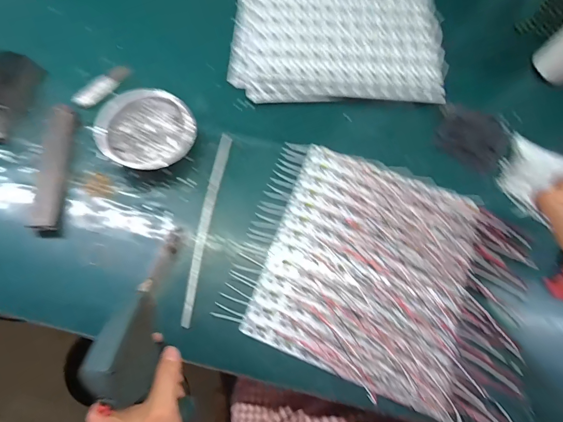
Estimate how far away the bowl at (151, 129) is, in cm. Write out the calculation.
Edge pixels: (92, 129), (197, 129)
Actual size across the view ~ 15.3 cm
Apparent size = 197 - 92 = 105 px
Focal length ~ 340 px
Distance = focal length * actual size / apparent size = 340 * 15.3 / 105 = 49.5 cm
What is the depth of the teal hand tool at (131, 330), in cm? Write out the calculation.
Edge pixels: (182, 236), (96, 401)
Actual size across the view ~ 17.9 cm
Apparent size = sqrt((182 - 96)**2 + (401 - 236)**2) = 186 px
Distance = focal length * actual size / apparent size = 340 * 17.9 / 186 = 32.7 cm
